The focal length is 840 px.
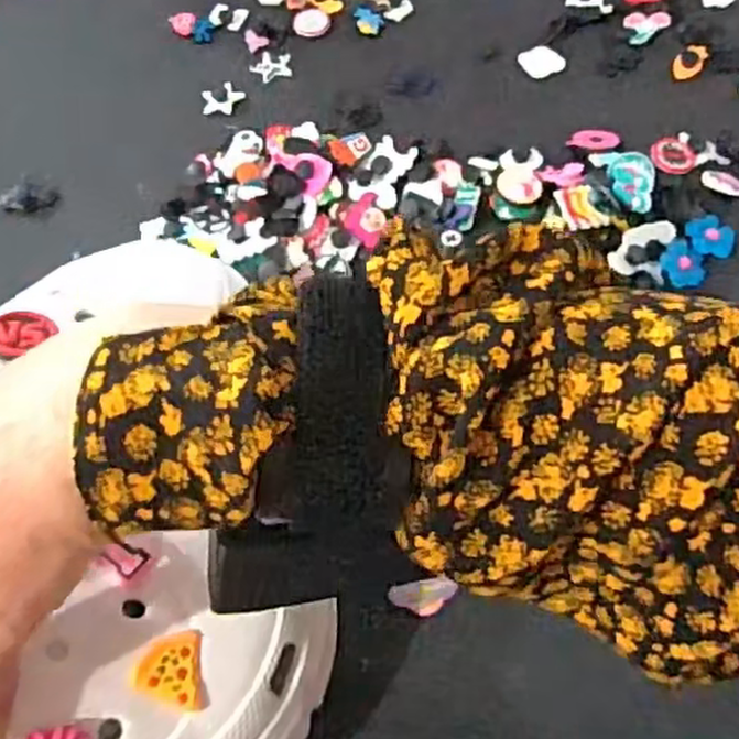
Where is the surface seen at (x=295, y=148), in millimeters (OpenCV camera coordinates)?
(-44, -135, 495)

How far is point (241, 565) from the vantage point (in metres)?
0.272

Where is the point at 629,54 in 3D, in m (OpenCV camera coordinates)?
(0.170, -0.206, 0.523)

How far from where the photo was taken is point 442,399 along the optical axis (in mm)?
203

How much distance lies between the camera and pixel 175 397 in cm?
19.6

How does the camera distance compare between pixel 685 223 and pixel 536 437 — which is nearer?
pixel 536 437

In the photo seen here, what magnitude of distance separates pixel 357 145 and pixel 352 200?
40 mm

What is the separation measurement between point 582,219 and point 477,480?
0.276m

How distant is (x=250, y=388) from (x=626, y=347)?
9.1cm

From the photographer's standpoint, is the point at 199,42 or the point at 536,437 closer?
the point at 536,437

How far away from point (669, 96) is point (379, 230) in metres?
0.209

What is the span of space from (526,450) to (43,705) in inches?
7.02

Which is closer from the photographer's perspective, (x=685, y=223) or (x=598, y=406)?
(x=598, y=406)

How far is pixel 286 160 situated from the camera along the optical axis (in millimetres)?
483

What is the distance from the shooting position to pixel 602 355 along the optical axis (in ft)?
0.679

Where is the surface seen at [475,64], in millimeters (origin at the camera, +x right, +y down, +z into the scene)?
(71, -205, 537)

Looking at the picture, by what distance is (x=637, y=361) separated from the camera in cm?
20.5

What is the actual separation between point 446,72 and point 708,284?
8.69 inches

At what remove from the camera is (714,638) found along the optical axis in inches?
8.88

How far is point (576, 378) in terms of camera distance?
0.205 metres

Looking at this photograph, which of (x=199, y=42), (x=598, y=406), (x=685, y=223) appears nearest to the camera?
(x=598, y=406)

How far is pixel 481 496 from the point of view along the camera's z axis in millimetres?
205

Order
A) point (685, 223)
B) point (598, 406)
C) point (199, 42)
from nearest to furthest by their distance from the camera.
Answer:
point (598, 406), point (685, 223), point (199, 42)
